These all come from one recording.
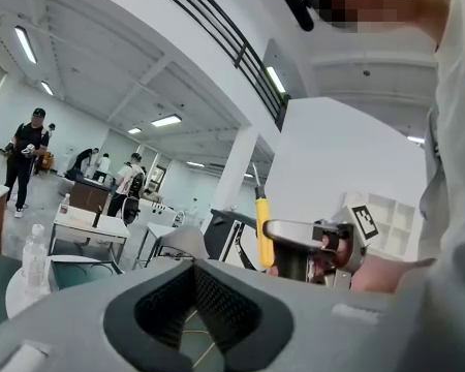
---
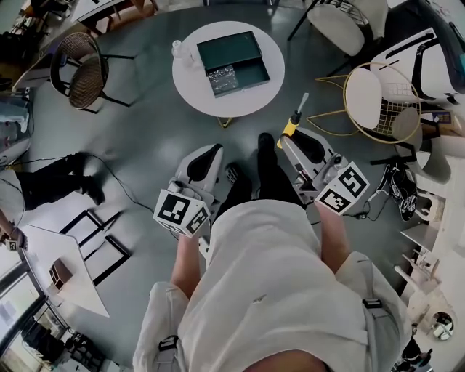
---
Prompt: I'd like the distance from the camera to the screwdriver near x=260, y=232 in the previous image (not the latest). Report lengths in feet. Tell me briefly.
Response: Approximately 0.7 feet.

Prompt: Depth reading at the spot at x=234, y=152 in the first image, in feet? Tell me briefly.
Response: Maybe 8.1 feet.

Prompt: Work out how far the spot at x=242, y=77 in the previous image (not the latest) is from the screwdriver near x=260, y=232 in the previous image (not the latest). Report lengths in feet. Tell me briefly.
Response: Looks like 8.1 feet.

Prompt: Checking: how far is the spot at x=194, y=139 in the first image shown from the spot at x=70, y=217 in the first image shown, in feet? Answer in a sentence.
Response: It's about 11.7 feet.

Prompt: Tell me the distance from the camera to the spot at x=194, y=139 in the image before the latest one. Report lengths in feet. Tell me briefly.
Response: About 13.3 feet from the camera.

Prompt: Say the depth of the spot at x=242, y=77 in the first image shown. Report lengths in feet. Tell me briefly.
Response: Looks like 6.7 feet.

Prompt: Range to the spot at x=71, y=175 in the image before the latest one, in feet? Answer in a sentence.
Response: The depth is 9.4 feet.

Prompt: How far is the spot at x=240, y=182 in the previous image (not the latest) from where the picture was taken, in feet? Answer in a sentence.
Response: It's roughly 7.9 feet from the lens.

